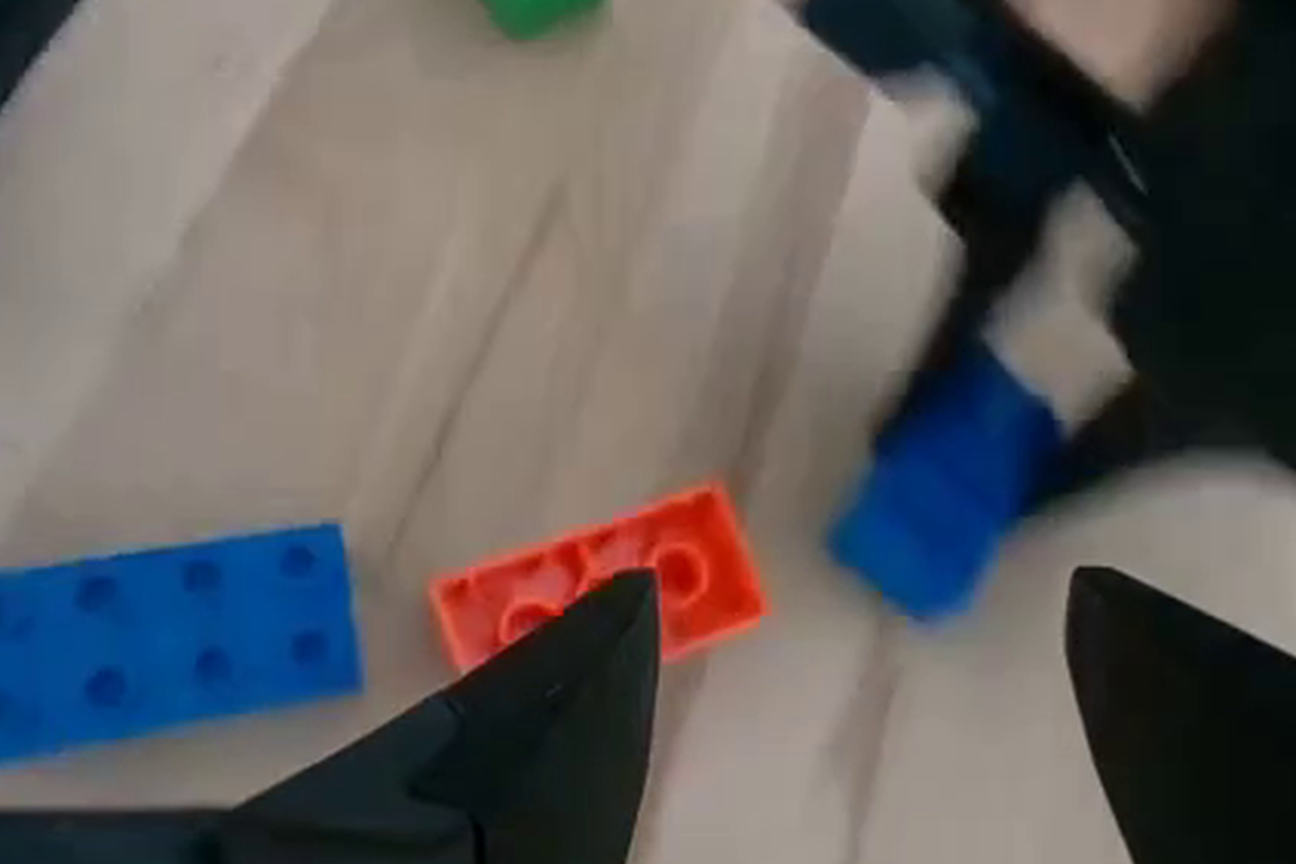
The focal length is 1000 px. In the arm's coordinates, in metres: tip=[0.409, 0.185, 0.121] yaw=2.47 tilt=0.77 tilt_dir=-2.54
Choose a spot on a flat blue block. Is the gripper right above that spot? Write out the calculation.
Flat blue block: pixel (145, 635)
Spot straight below the gripper: (664, 716)
Gap right in the image ~ -0.097 m
Gap up in the image ~ 0.007 m
Image right, in the arm's axes = (cos(yaw), sin(yaw)) = (cos(2.47), sin(2.47)) = (-0.783, 0.622)
Image up, in the arm's axes = (-sin(yaw), cos(yaw)) = (-0.622, -0.783)
Move = gap right * image right + gap up * image up = -0.097 * (-0.783, 0.622) + 0.007 * (-0.622, -0.783) = (0.072, -0.066) m
Target = tip + move = (0.409, 0.185) + (0.072, -0.066) = (0.481, 0.119) m
Length of the move = sqrt(0.072**2 + (-0.066)**2) = 0.098 m
Lined up (within 0.02 m)? 0.098 >= 0.02, so no
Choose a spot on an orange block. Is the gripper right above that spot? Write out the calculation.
Orange block: pixel (715, 583)
Spot straight below the gripper: (664, 716)
Gap right in the image ~ 0.006 m
Gap up in the image ~ 0.026 m
Image right, in the arm's axes = (cos(yaw), sin(yaw)) = (cos(2.47), sin(2.47)) = (-0.783, 0.622)
Image up, in the arm's axes = (-sin(yaw), cos(yaw)) = (-0.622, -0.783)
Move = gap right * image right + gap up * image up = 0.006 * (-0.783, 0.622) + 0.026 * (-0.622, -0.783) = (-0.021, -0.017) m
Target = tip + move = (0.409, 0.185) + (-0.021, -0.017) = (0.388, 0.168) m
Length of the move = sqrt((-0.021)**2 + (-0.017)**2) = 0.027 m
Lined up (within 0.02 m)? 0.027 >= 0.02, so no
